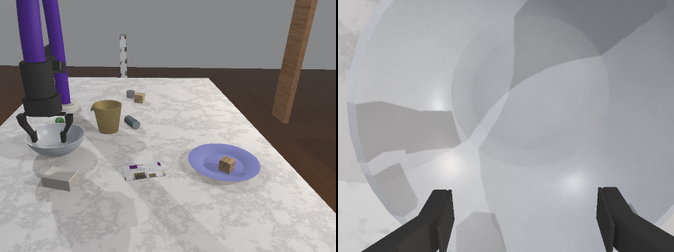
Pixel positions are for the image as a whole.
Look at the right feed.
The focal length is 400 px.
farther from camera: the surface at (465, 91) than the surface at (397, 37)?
yes
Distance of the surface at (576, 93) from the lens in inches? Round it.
7 inches
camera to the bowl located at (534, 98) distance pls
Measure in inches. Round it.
7 inches
